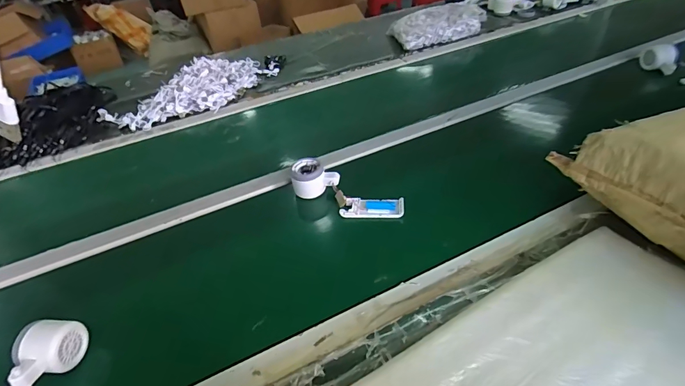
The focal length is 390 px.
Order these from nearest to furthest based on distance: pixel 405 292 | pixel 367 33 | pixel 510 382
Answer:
pixel 510 382
pixel 405 292
pixel 367 33

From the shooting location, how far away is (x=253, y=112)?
0.97m

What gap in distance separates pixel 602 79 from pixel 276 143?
0.88 m

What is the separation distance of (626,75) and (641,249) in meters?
0.67

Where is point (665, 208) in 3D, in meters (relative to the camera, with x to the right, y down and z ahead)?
(0.383, 0.019, 0.458)

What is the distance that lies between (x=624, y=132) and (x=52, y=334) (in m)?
0.74

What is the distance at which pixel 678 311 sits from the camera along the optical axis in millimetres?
431

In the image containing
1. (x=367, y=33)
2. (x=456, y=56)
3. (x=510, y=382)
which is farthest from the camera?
(x=367, y=33)

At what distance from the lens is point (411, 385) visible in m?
0.42

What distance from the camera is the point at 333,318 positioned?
1.619ft

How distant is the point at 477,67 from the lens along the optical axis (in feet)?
4.22

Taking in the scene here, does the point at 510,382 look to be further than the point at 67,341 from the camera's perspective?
No

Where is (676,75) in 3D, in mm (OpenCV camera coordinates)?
(761, -267, 880)

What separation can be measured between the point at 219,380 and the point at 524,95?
865mm

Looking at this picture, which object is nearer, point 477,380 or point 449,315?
point 477,380

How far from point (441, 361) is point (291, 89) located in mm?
802

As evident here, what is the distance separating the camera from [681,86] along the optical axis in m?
0.86

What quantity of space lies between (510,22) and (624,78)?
0.45m

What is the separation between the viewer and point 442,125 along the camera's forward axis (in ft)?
2.73

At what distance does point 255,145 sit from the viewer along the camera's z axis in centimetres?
86.8

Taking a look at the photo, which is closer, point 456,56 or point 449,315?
point 449,315

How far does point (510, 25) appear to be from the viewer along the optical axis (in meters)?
1.28

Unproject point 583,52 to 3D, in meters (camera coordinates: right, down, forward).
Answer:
(0.869, -0.506, 1.392)
